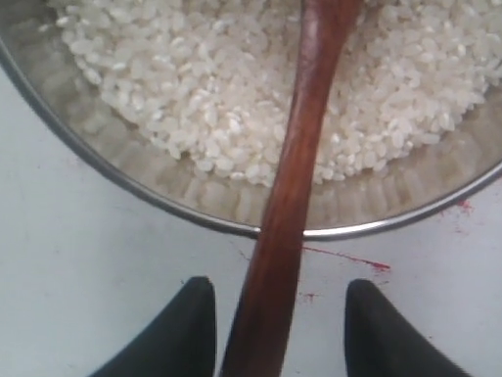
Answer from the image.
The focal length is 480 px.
Operator: how far left-right is the reddish-brown spoon relative to the hand
Robot: Left 0.005 m
Operator: What is the forward (approach-axis) distance from the jaw tips to the bowl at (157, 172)?
Robot: Approximately 0.023 m
Operator: Is the target, the bowl, left or right of where the fingers are?
Robot: Left
